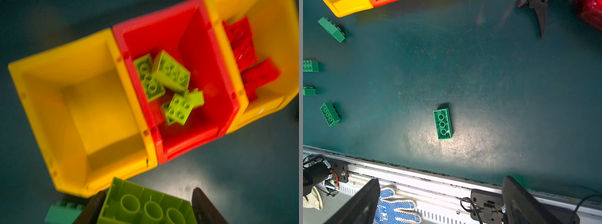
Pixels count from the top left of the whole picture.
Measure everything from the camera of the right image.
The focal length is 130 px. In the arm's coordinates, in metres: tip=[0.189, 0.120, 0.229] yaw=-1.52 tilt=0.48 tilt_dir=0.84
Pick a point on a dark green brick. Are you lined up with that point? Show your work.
Dark green brick: pixel (443, 124)
Going straight down, the gripper lands at: (467, 120)
Offset right in the picture: about -0.053 m
Offset up in the picture: about -0.010 m
Picture right, in the arm's axes = (cos(yaw), sin(yaw)) = (cos(-1.52), sin(-1.52)) = (0.051, -0.999)
Picture up, in the arm's axes = (-sin(yaw), cos(yaw)) = (0.999, 0.051)
Move = offset right * picture right + offset up * picture up = -0.053 * (0.051, -0.999) + (-0.010) * (0.999, 0.051) = (-0.013, 0.052) m
Target = tip + move = (0.189, 0.120) + (-0.013, 0.052) = (0.176, 0.172) m
Length of the move = sqrt((-0.013)^2 + 0.052^2) = 0.054 m
Lined up (within 0.02 m)? 0.054 >= 0.02, so no
